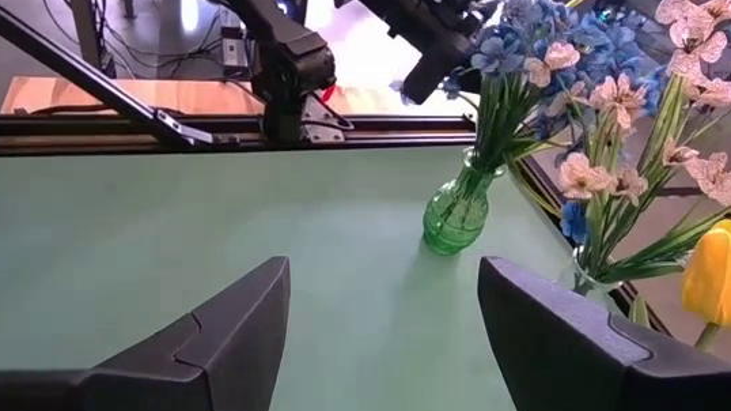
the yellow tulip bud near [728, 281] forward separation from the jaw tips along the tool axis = 0.059 metres.
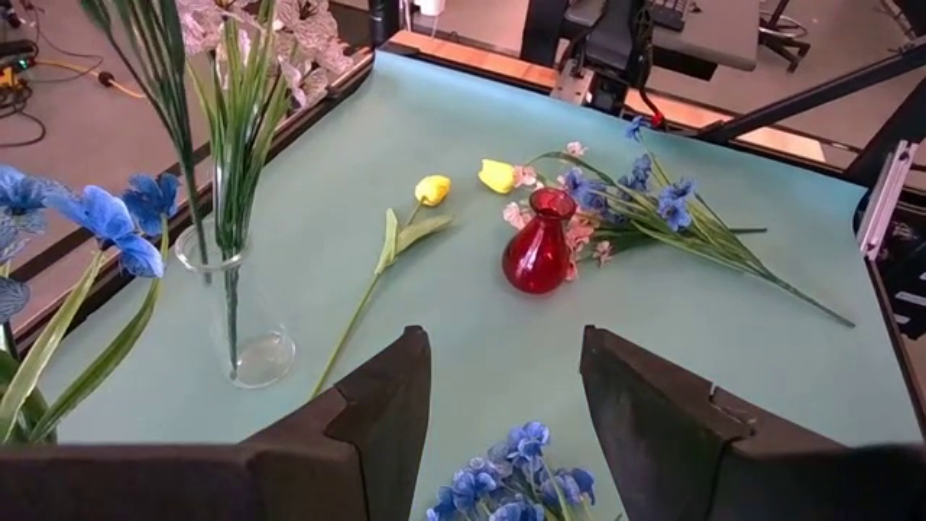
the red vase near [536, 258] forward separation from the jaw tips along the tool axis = 0.332 metres.
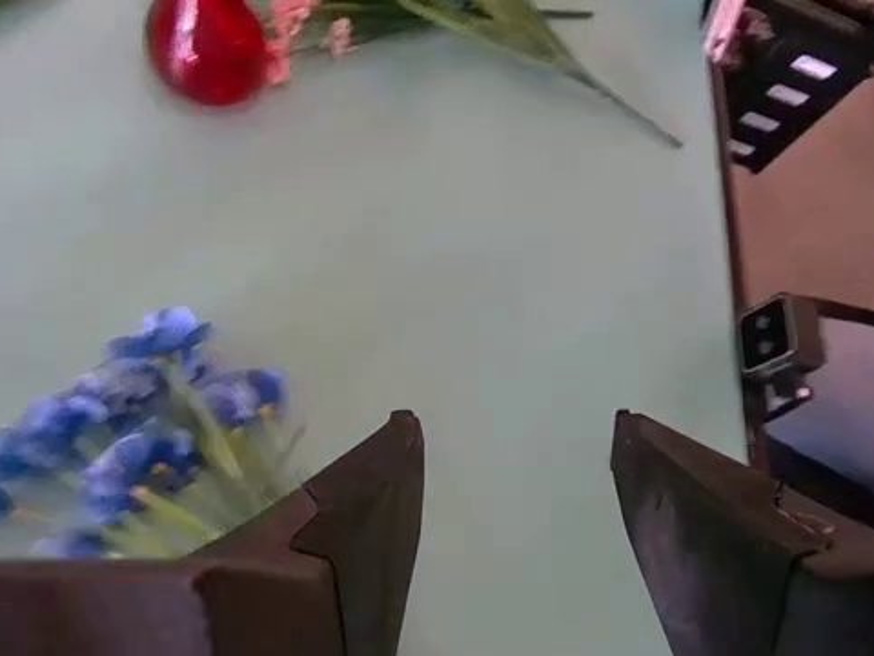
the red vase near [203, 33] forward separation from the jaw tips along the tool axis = 0.259 metres.
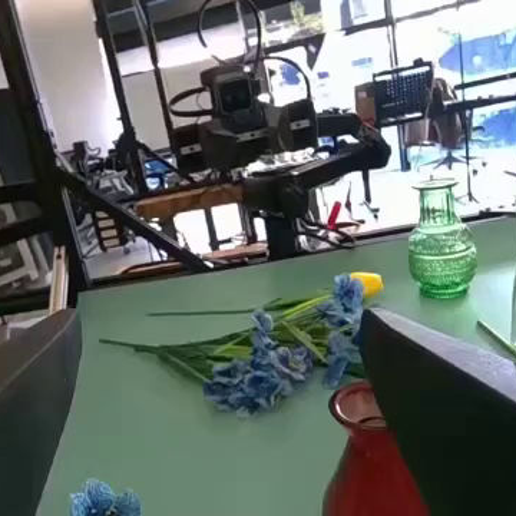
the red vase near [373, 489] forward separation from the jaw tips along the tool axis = 0.081 metres.
